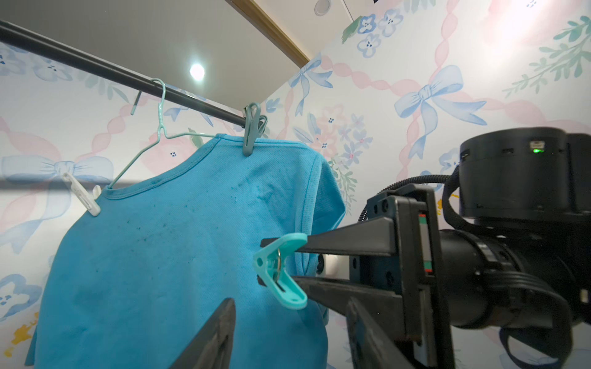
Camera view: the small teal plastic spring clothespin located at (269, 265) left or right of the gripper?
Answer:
left
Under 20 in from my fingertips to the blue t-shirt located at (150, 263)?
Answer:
yes
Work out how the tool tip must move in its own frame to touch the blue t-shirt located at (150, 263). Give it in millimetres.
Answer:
left by 173 mm, down by 104 mm, forward by 125 mm
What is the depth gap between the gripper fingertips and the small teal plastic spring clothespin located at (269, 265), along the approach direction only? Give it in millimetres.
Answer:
23 mm
